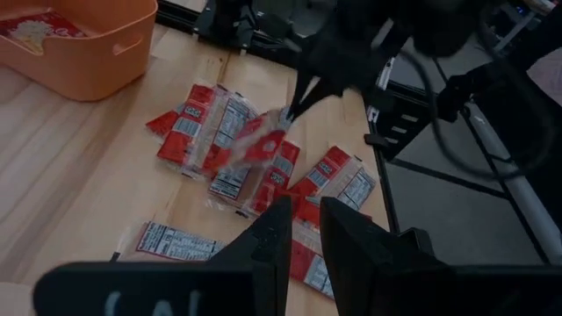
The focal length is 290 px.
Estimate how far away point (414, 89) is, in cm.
77.1
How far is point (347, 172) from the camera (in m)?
0.500
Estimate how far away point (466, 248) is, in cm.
163.0
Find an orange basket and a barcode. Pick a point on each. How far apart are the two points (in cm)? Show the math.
Orange basket: at (86, 65), depth ≈ 37.5 cm
Barcode: at (186, 126), depth ≈ 42.8 cm
Gap across the image ≈ 13.9 cm
Depth gap = 42.8 − 37.5 = 5.3 cm
Distance = √(gap across the image² + depth gap²) = √(13.9² + 5.3²) = 14.9 cm
